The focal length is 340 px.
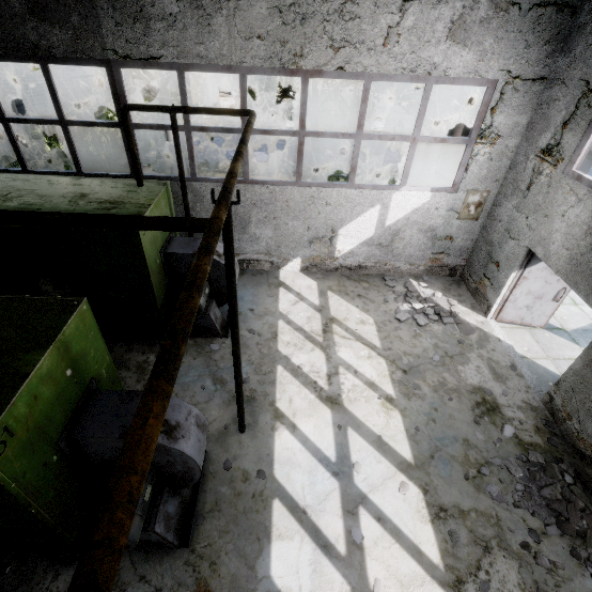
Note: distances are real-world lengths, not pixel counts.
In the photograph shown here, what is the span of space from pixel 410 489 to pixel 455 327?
172 inches

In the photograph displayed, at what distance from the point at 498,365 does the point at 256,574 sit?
6.33 metres

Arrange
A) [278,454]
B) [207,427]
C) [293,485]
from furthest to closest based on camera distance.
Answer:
[278,454]
[293,485]
[207,427]

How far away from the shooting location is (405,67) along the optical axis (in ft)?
22.7

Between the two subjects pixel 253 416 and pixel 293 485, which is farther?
pixel 253 416

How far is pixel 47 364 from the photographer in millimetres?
3662

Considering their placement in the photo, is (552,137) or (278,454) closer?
(278,454)

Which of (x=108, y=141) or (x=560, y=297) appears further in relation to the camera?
(x=108, y=141)

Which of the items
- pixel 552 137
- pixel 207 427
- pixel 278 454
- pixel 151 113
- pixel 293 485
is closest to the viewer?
pixel 207 427

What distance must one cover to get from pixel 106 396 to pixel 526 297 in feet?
29.7

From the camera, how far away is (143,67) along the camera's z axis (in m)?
6.80

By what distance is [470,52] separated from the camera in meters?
6.77

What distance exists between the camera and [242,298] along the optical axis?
29.7 ft

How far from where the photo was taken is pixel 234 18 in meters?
6.31

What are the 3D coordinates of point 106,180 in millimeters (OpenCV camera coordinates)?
(-4095, -2506, 7189)

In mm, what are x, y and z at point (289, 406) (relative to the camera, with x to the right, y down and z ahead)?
(-144, 2139, 6716)

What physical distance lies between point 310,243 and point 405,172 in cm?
300

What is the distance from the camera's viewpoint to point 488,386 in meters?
7.40

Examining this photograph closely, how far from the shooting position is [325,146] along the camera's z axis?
2007cm

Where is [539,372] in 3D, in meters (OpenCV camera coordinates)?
(5.46, 1.71, 7.90)

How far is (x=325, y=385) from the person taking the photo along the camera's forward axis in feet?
23.5

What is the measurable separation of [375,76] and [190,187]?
489 cm

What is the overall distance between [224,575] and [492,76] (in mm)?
9995
